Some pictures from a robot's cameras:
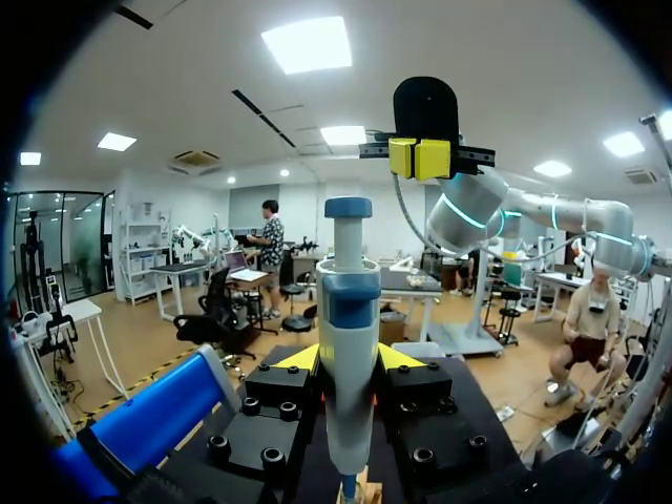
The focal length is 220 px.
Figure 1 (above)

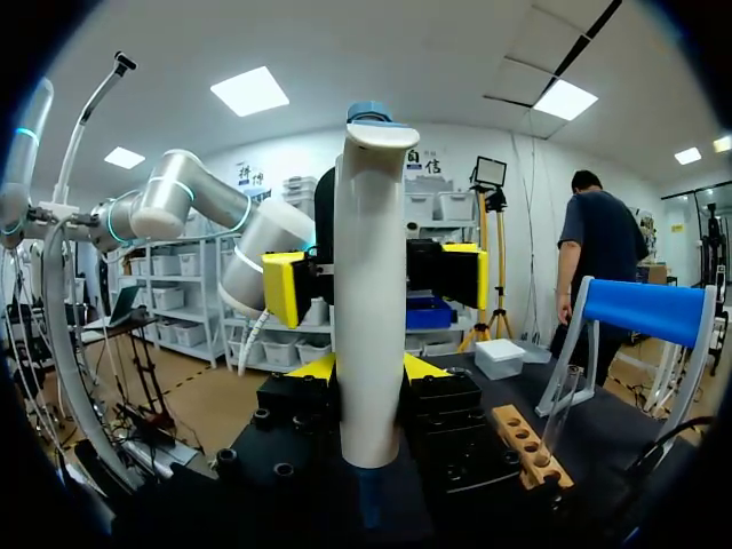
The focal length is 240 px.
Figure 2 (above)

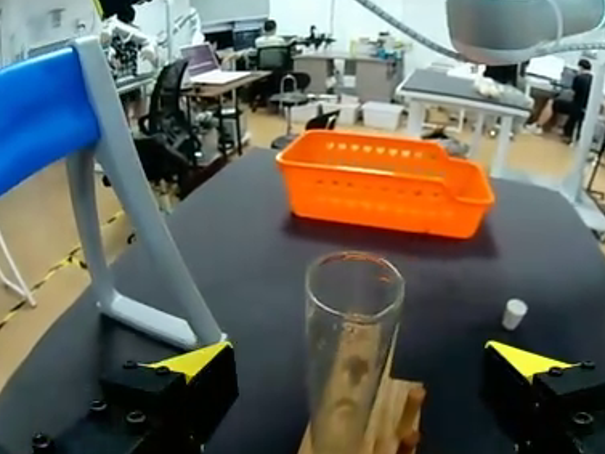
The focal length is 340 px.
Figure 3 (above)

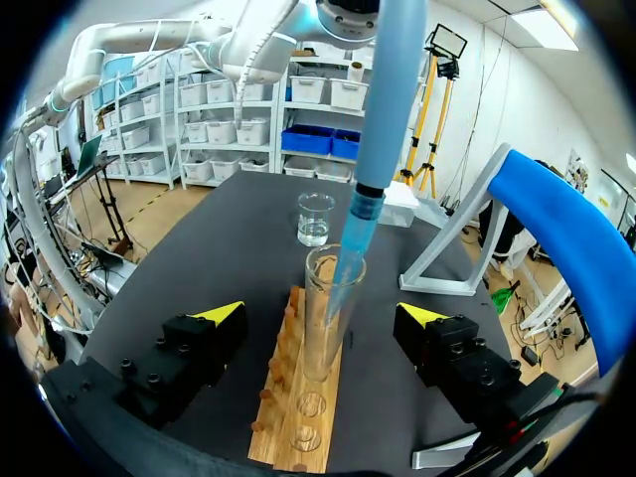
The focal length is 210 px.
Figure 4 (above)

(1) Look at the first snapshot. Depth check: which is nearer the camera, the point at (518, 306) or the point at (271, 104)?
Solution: The point at (271, 104)
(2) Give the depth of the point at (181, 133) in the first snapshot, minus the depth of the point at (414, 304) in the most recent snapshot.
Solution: 1.70 meters
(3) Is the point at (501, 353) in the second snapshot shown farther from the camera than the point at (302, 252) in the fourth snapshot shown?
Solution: Yes
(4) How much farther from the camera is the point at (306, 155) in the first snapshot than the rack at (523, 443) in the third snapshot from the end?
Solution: 3.42 meters
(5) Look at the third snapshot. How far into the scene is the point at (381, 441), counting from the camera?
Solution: ~0.20 meters
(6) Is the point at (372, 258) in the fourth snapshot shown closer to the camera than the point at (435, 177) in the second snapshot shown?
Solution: Yes
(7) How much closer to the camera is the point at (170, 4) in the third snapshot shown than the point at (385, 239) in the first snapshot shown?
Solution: 2.88 meters
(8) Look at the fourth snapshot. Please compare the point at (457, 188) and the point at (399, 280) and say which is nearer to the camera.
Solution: The point at (399, 280)
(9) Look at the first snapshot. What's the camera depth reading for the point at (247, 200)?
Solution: ~5.55 meters
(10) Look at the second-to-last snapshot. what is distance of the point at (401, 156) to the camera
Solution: ~0.53 meters
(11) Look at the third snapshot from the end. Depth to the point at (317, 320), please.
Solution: ~1.93 meters
